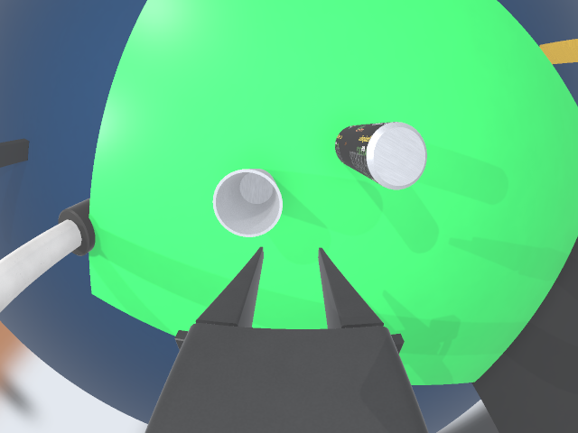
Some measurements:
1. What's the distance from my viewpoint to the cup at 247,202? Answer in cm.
31.0 centimeters
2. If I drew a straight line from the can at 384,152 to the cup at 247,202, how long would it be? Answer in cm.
19.1 centimeters
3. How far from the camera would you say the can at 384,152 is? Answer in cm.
16.6 centimeters
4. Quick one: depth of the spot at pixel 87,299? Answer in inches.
61.7 inches
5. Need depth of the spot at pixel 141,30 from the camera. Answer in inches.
9.1 inches
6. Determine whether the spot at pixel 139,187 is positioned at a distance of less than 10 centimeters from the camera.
Nope
